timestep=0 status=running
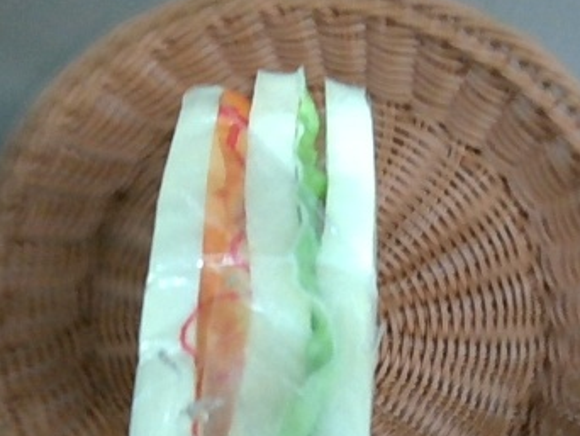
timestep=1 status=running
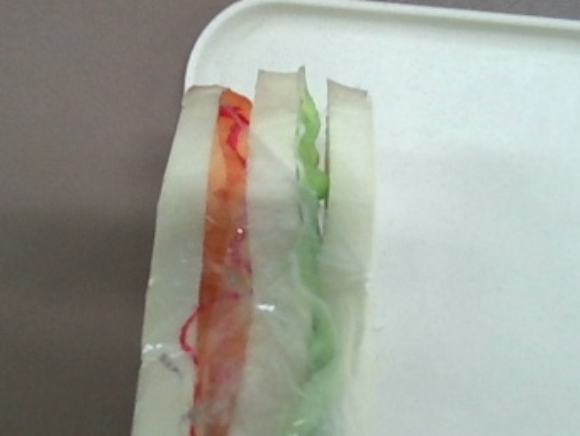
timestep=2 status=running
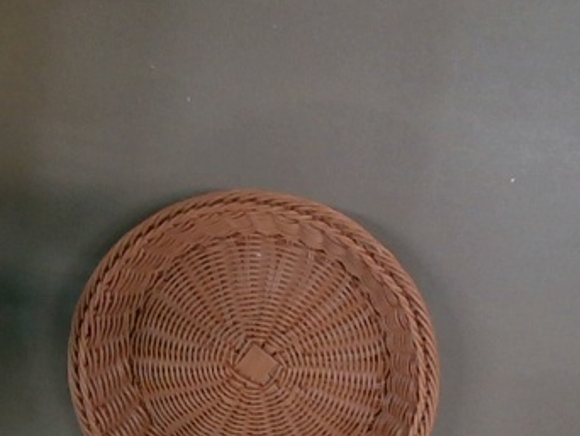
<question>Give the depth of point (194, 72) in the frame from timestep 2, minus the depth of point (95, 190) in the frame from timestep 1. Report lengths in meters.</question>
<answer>0.270</answer>
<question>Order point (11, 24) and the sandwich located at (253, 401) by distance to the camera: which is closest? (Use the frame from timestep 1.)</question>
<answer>sandwich located at (253, 401)</answer>
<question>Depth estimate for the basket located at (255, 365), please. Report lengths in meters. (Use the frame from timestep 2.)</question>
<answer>0.548</answer>
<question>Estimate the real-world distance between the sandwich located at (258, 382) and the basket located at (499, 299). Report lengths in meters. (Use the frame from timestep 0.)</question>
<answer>0.217</answer>
